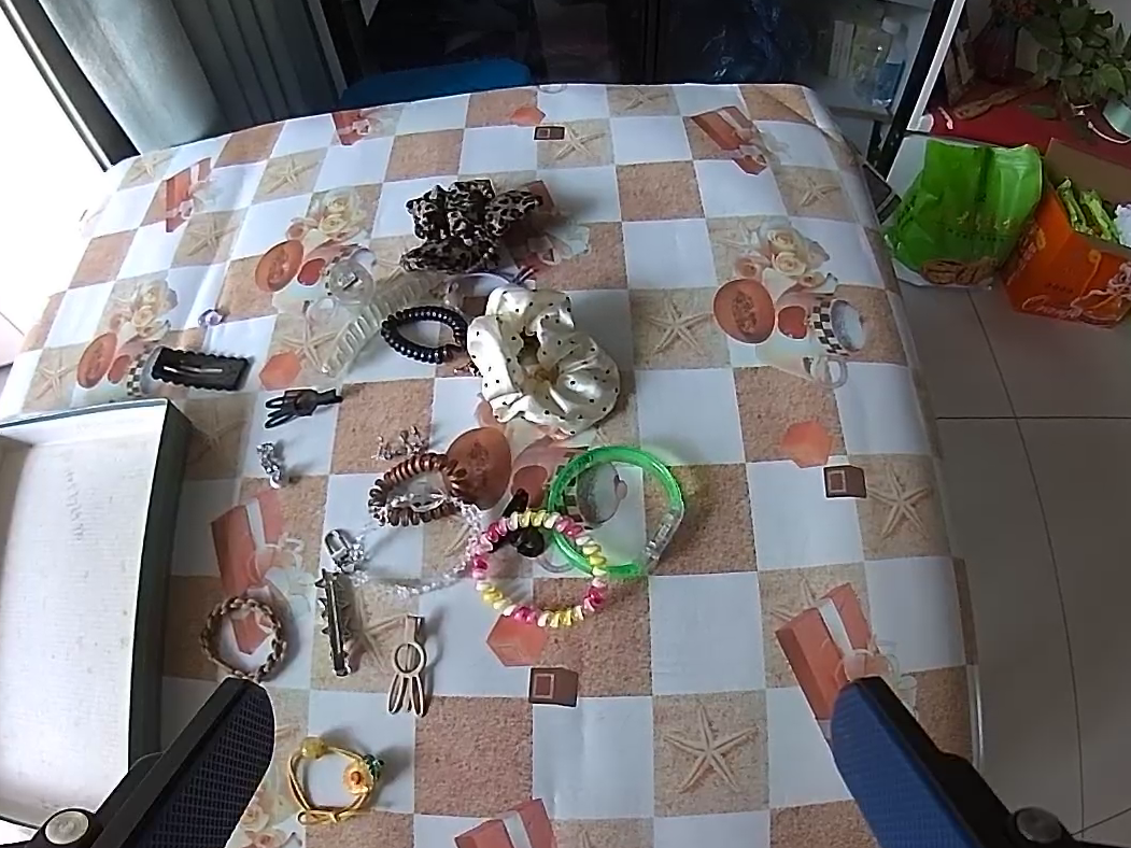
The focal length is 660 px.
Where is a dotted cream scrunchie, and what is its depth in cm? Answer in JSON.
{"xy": [546, 371], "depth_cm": 39.2}
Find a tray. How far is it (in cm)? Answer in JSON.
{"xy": [61, 541], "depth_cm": 38.3}
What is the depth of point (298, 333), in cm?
43.9
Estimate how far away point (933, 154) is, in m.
0.858
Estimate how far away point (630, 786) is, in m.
0.321
